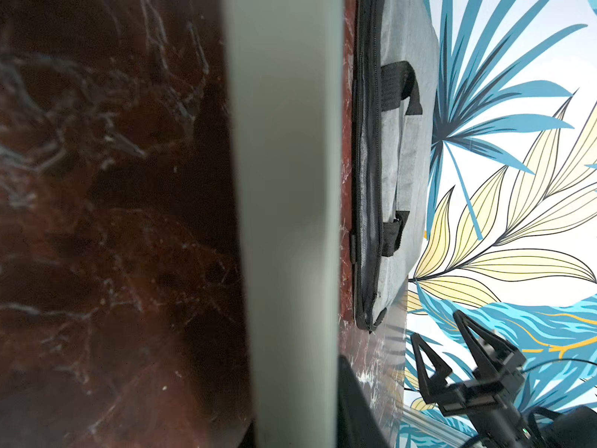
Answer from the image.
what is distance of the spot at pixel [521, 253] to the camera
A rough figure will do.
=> About 50 cm.
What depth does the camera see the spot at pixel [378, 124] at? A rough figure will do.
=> That's 25 cm.
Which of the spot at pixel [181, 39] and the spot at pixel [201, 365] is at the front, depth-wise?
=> The spot at pixel [181, 39].
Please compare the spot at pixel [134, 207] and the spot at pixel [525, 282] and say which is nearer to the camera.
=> The spot at pixel [134, 207] sits closer.
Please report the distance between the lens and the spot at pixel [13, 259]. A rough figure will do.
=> Close to 8 cm.
